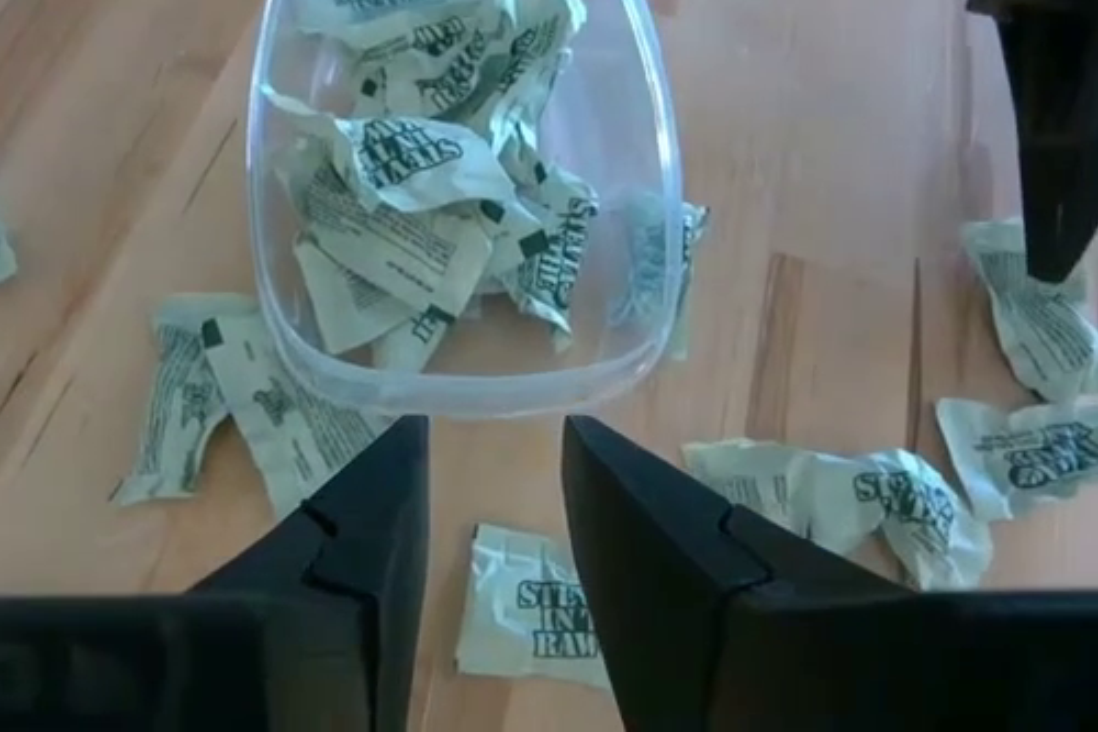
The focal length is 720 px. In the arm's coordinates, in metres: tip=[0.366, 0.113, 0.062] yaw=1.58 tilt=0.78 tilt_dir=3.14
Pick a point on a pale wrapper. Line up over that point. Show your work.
Pale wrapper: at (528, 636)
Spot straight below the gripper: (481, 530)
Error right in the image: about 0.011 m
Error up in the image: about -0.024 m
Image right, in the arm's axes = (cos(yaw), sin(yaw)) = (cos(1.58), sin(1.58)) = (-0.009, 1.000)
Image up, in the arm's axes = (-sin(yaw), cos(yaw)) = (-1.000, -0.009)
Move = error right * image right + error up * image up = 0.011 * (-0.009, 1.000) + (-0.024) * (-1.000, -0.009) = (0.024, 0.011) m
Target = tip + move = (0.366, 0.113) + (0.024, 0.011) = (0.390, 0.124) m
Length of the move = sqrt(0.024^2 + 0.011^2) = 0.026 m
Lined up to begin with (within 0.02 m)? 0.026 >= 0.02, so no
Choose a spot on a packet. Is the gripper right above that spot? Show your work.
Packet: at (1050, 447)
Spot straight below the gripper: (481, 530)
Error right in the image: about 0.152 m
Error up in the image: about 0.023 m
Image right, in the arm's axes = (cos(yaw), sin(yaw)) = (cos(1.58), sin(1.58)) = (-0.009, 1.000)
Image up, in the arm's axes = (-sin(yaw), cos(yaw)) = (-1.000, -0.009)
Move = error right * image right + error up * image up = 0.152 * (-0.009, 1.000) + 0.023 * (-1.000, -0.009) = (-0.024, 0.152) m
Target = tip + move = (0.366, 0.113) + (-0.024, 0.152) = (0.342, 0.265) m
Length of the move = sqrt((-0.024)^2 + 0.152^2) = 0.154 m
Lined up (within 0.02 m)? 0.154 >= 0.02, so no
